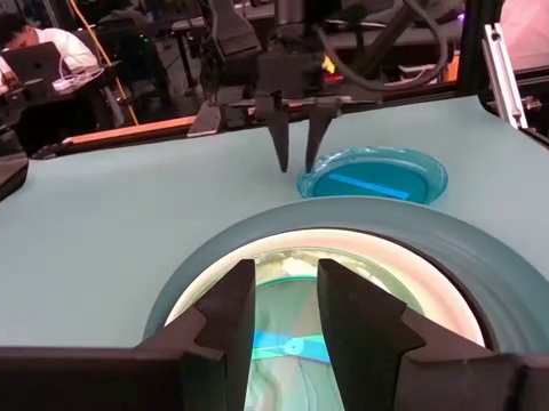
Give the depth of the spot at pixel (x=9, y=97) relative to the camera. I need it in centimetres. 172.3 centimetres.
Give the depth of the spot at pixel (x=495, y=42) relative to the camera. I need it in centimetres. 53.3 centimetres.
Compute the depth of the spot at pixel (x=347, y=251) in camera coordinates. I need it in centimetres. 27.0 centimetres.
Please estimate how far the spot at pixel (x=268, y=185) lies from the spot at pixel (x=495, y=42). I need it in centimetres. 38.1 centimetres.
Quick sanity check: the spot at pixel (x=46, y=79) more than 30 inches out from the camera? Yep.
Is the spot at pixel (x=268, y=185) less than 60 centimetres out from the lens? Yep.
